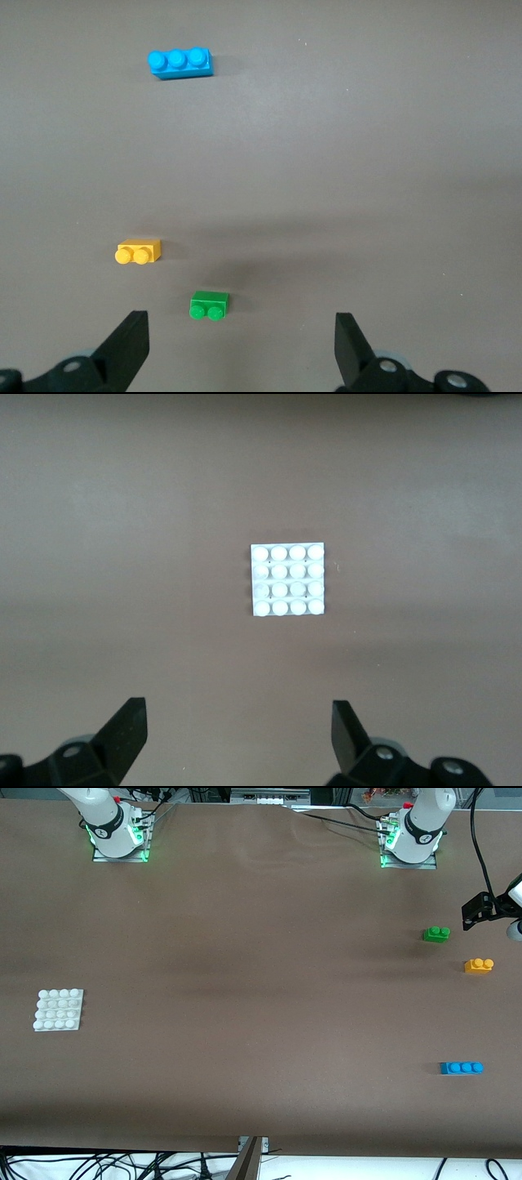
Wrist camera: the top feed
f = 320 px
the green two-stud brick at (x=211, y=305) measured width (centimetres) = 6
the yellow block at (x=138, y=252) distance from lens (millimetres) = 536
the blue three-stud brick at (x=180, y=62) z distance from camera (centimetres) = 49
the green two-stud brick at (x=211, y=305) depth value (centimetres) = 55
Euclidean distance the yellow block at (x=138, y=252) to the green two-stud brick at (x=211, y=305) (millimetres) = 154
